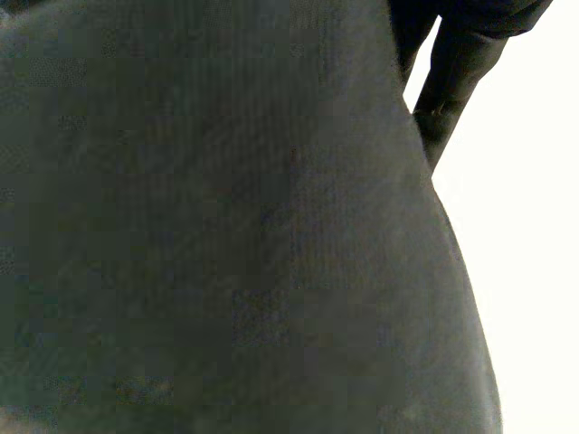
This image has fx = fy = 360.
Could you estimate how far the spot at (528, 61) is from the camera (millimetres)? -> About 555mm.
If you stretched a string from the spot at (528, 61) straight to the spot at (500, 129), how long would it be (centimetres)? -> About 12.9cm.
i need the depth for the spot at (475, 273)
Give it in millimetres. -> About 483mm.
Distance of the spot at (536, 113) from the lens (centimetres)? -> About 53.0cm.
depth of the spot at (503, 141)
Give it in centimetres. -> About 52.6cm.
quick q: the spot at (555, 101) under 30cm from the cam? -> Nope.
